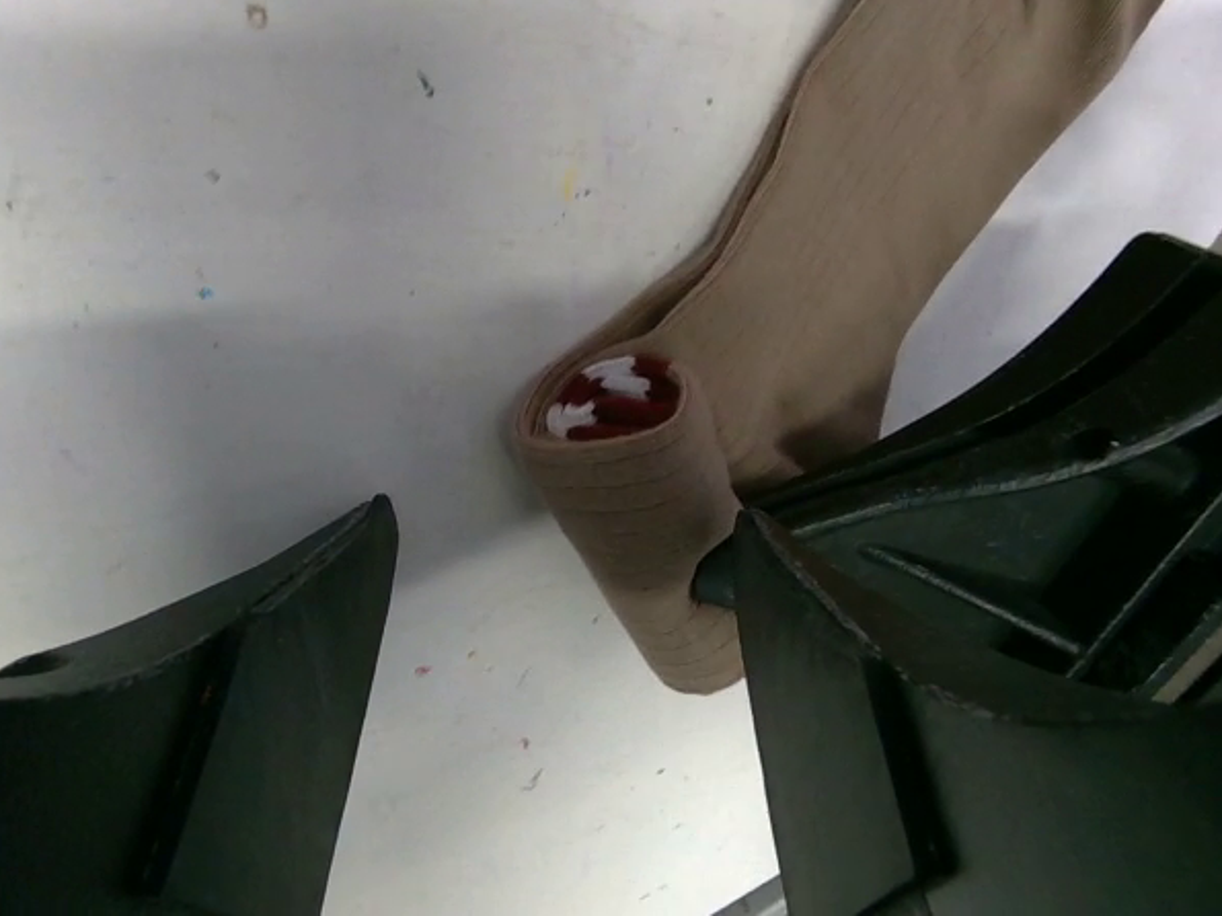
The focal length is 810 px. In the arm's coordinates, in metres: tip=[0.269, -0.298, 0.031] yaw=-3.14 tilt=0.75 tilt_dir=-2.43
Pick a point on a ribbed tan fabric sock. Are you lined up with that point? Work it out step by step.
Ribbed tan fabric sock: pixel (974, 44)
Going straight down, the gripper lands at: (531, 498)
Offset right in the image ≈ 0.127 m
Offset up in the image ≈ 0.085 m
Image right, in the arm's axes = (cos(yaw), sin(yaw)) = (cos(-3.14), sin(-3.14)) = (-1.000, -0.002)
Image up, in the arm's axes = (-sin(yaw), cos(yaw)) = (0.002, -1.000)
Move = offset right × image right + offset up × image up = 0.127 × (-1.000, -0.002) + 0.085 × (0.002, -1.000) = (-0.127, -0.085) m
Goal = tip + move = (0.269, -0.298) + (-0.127, -0.085) = (0.142, -0.383) m
Distance to move = √((-0.127)² + (-0.085)²) = 0.153 m
Lined up (within 0.02 m)? 0.153 ≥ 0.02, so no
